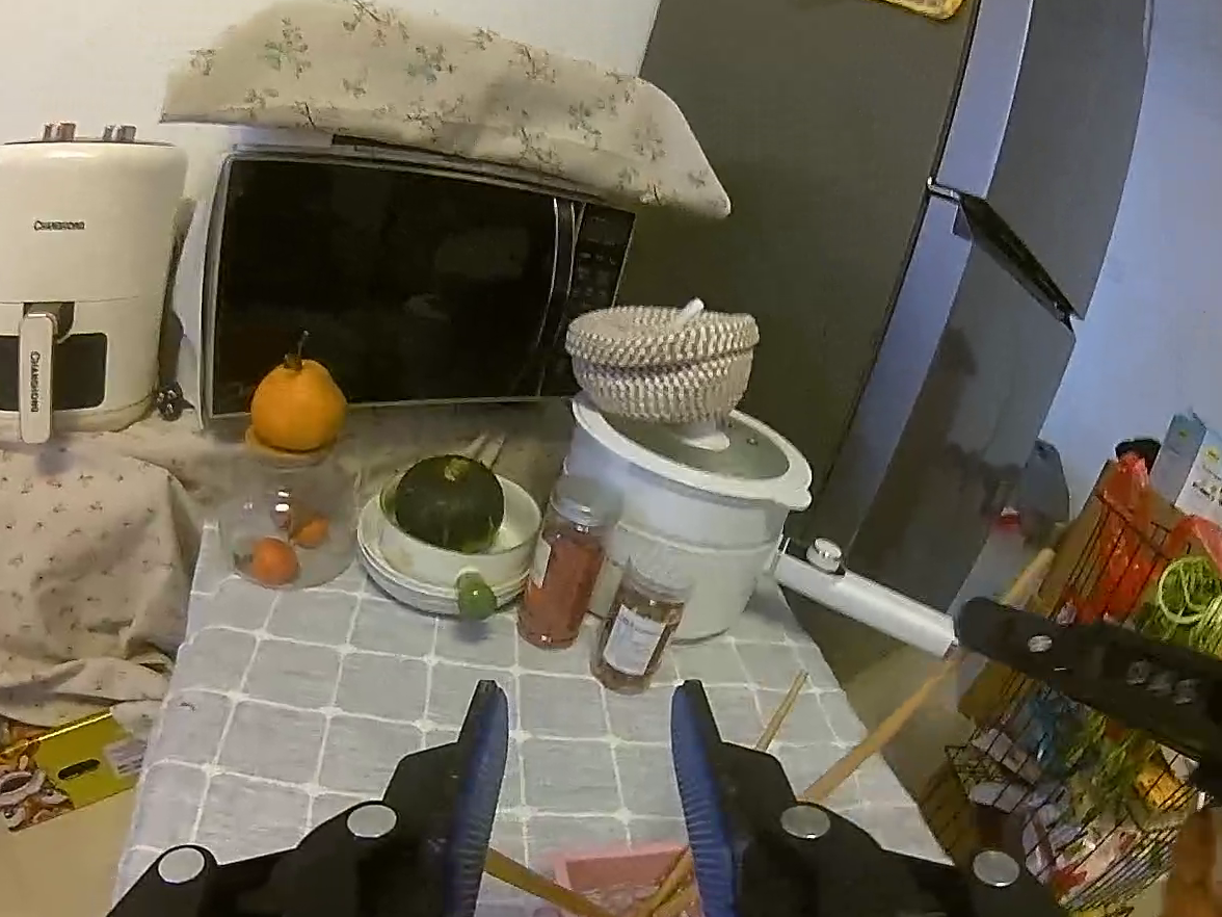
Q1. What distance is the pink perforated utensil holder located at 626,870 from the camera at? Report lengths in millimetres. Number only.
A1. 306

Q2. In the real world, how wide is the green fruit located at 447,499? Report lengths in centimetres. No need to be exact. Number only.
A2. 10

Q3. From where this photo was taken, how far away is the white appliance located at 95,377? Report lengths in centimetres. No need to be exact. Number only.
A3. 47

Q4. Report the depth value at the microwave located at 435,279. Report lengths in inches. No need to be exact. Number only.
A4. 23

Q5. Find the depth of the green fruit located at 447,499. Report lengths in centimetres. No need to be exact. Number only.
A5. 56

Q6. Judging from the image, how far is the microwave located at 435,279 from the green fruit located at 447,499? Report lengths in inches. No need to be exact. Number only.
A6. 9

